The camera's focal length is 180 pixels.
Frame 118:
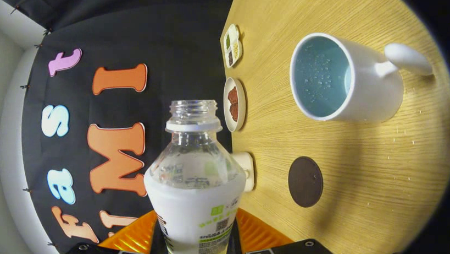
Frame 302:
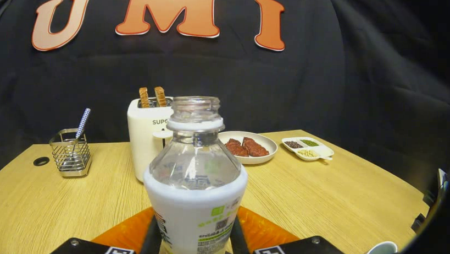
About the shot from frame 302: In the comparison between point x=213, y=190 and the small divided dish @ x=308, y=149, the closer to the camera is point x=213, y=190.
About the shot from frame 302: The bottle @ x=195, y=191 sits 7.9 cm from the camera.
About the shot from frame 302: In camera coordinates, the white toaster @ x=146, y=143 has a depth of 27.4 cm.
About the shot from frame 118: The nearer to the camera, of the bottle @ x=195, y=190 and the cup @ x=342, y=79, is the bottle.
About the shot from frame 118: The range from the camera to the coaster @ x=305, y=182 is 27.3 cm.
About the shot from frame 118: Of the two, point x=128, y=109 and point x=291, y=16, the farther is point x=128, y=109.
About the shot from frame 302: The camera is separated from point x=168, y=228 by 9.1 cm.
